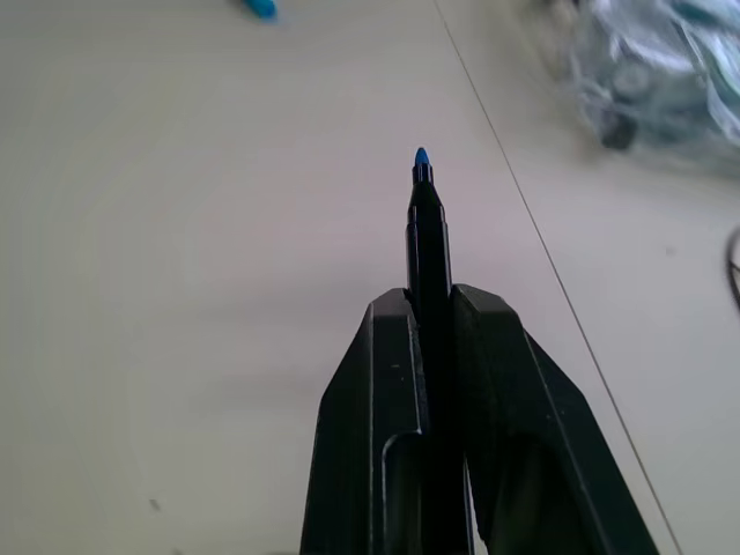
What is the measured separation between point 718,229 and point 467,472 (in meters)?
0.40

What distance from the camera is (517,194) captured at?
30.5 cm

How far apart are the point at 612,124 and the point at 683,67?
75 mm

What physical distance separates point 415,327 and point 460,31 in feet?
1.24

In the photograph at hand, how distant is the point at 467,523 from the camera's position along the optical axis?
0.07 metres

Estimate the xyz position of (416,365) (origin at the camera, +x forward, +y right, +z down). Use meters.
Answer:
(0.068, 0.008, 0.013)

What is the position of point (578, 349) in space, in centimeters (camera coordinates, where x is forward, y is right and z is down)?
(26.0, 12.3, 4.2)

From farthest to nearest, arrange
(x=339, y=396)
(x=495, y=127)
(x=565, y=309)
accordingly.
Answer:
(x=495, y=127) > (x=565, y=309) > (x=339, y=396)

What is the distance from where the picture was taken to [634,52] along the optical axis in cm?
33.2

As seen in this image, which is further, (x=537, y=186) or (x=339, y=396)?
(x=537, y=186)

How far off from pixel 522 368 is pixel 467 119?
29.4 centimetres

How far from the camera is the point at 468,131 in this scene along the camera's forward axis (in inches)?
12.62

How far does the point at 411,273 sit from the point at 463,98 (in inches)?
11.11

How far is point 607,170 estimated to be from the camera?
35.1cm

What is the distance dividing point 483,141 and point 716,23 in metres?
0.24

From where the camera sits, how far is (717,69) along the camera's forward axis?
14.29 inches

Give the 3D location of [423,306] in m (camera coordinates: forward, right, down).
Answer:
(0.088, 0.011, 0.006)

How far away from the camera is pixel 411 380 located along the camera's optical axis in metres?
0.07

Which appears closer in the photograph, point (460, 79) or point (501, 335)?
point (501, 335)

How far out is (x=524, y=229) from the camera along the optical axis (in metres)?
0.29

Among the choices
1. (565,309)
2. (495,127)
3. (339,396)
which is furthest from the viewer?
(495,127)

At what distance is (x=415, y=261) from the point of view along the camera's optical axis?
95 millimetres

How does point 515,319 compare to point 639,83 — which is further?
point 639,83
